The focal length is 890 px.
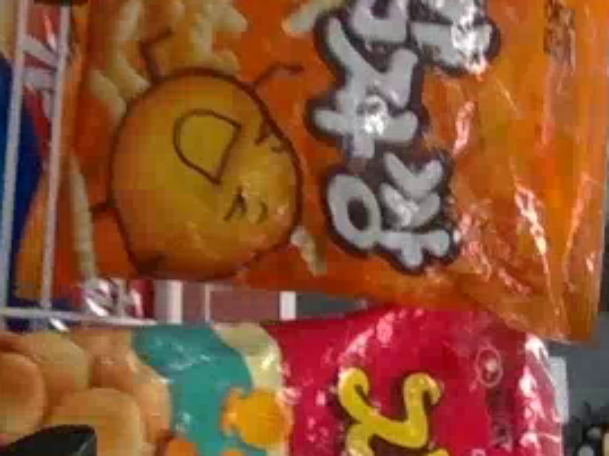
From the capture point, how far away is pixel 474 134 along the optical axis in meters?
0.328

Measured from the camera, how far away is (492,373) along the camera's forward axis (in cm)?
36.3

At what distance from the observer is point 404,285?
1.110 feet

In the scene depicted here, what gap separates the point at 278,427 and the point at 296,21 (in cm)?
15.1

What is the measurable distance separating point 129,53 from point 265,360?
130 mm

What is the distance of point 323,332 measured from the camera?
34.2 centimetres

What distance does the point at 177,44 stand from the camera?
0.349 metres

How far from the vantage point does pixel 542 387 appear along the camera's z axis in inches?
14.65

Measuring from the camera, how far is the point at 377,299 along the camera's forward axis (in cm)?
34.9

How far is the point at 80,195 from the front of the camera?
0.357 meters

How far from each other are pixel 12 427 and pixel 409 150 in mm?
164

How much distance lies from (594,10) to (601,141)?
0.186 ft

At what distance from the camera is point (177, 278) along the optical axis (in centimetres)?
35.8

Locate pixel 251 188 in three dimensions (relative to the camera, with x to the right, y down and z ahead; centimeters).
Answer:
(-1.9, -1.5, 34.1)

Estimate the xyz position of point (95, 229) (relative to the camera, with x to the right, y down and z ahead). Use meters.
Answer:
(-0.078, 0.000, 0.355)

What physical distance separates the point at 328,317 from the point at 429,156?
7.4 cm

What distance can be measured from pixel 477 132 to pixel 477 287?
0.059m

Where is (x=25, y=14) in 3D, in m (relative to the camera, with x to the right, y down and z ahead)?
(-0.107, -0.084, 0.365)
